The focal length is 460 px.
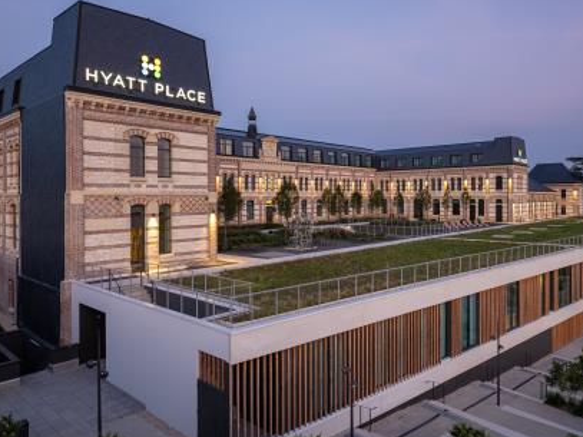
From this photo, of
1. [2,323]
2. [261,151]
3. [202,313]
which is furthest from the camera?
[261,151]

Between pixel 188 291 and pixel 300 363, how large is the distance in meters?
5.13

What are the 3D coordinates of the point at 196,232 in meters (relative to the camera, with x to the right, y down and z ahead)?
(-5.12, 0.77, 25.98)

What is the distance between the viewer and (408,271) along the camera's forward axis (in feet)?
70.2

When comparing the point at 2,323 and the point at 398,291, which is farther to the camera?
the point at 2,323

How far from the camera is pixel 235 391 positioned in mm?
13205

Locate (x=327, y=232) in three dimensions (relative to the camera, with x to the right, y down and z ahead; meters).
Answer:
(4.08, 1.57, 51.36)

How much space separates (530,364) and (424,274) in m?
10.8

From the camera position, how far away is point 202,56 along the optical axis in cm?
2642

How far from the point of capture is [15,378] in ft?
61.5

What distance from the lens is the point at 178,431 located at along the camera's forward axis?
1502 cm

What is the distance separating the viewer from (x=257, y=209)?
6091 cm

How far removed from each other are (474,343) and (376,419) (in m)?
7.55

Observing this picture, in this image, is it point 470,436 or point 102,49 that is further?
point 102,49

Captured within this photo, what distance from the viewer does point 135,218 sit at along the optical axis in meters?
23.7

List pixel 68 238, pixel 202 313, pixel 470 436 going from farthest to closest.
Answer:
pixel 68 238 → pixel 202 313 → pixel 470 436

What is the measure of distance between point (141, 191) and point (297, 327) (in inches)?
504

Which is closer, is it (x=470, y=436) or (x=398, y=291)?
(x=470, y=436)

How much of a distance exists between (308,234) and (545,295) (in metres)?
20.2

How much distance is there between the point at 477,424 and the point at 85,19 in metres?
23.5

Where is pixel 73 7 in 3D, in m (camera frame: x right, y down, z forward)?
(-9.88, -9.65, 21.87)

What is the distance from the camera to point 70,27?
22001 millimetres

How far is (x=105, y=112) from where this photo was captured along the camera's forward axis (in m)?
22.1
